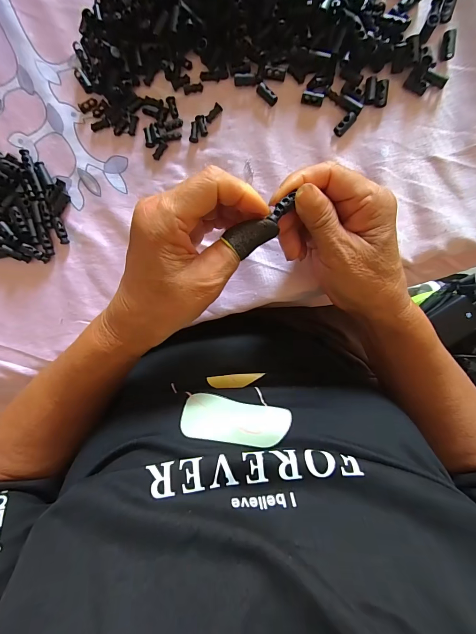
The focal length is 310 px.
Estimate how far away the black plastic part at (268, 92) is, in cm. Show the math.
Endpoints: (257, 85), (276, 103)
Physical size ≈ 2.2 cm
Size in the image = √((276 - 257)² + (103 - 85)²) = 26 px
Distance from the camera = focal length × physical size / size in the image = 310 × 2.2 / 26 = 26.2 cm
